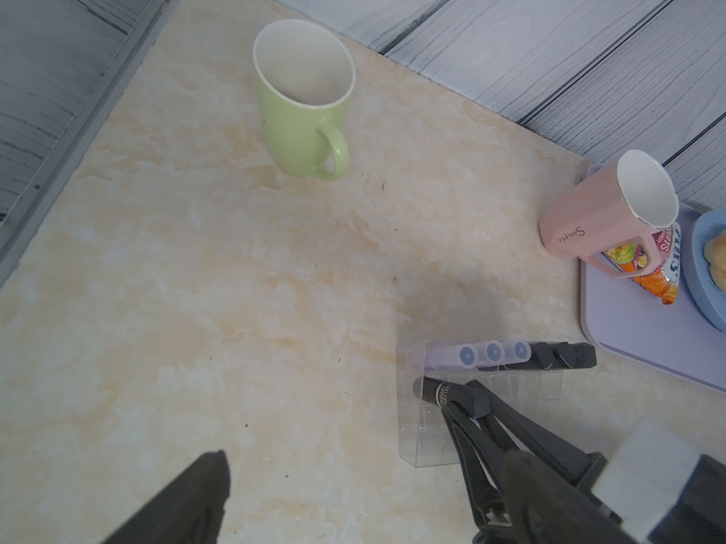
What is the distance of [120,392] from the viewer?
23.3 cm

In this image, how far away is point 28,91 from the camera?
0.899ft

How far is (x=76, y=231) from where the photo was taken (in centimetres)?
25.7

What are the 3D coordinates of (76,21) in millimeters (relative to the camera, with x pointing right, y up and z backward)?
(-275, 225, -301)

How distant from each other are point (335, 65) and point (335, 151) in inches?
2.99

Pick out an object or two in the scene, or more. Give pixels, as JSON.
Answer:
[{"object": "clear organizer", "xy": [423, 440]}]

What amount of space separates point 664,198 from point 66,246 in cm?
56.5

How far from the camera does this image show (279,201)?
317 mm

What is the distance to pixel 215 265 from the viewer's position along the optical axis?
281 mm

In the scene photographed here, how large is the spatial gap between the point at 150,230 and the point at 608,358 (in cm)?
52.3

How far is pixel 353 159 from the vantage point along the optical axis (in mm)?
357

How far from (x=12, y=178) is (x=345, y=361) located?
0.336 m

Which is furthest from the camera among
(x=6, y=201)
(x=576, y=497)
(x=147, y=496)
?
(x=6, y=201)

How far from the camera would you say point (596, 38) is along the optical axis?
1.190 feet

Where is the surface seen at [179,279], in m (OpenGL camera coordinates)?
(-0.164, -0.007, -0.269)

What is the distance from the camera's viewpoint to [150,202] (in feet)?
0.921

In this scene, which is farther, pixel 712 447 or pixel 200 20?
pixel 712 447

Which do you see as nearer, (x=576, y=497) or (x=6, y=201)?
(x=576, y=497)
